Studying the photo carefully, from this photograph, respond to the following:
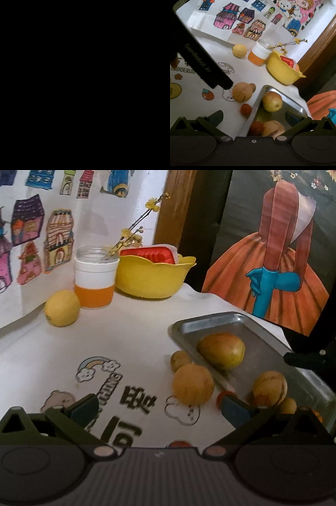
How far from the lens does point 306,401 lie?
0.236 metres

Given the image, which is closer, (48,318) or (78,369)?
(78,369)

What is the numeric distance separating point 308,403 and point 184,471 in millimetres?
301

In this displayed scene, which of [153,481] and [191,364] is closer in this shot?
[153,481]

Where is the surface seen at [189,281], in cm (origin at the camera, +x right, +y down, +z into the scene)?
(9.1, -23.5, 77.0)

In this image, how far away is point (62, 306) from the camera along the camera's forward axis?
0.246 metres

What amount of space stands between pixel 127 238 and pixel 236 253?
0.524 metres

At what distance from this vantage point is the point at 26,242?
17.2cm

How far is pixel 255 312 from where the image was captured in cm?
77.4

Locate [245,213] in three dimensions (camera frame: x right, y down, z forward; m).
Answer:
(0.300, -0.478, 0.578)

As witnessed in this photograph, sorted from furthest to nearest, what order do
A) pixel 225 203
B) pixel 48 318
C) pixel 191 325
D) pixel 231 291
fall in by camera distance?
pixel 231 291, pixel 225 203, pixel 191 325, pixel 48 318

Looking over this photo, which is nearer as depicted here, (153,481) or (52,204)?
(153,481)

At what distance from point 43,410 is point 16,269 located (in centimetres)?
17.5

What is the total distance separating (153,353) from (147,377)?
1.96 inches

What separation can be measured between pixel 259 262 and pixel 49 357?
76.5cm

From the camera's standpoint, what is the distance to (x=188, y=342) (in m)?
0.293

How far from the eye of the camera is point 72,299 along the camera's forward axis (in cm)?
26.0

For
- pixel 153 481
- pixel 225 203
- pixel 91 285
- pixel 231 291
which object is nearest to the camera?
pixel 153 481

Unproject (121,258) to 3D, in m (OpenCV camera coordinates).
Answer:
(-0.088, -0.154, 0.340)

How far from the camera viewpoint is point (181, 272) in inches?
14.81

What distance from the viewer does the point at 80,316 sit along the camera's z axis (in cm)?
30.5

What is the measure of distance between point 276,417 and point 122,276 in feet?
1.193

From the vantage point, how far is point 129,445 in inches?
5.79
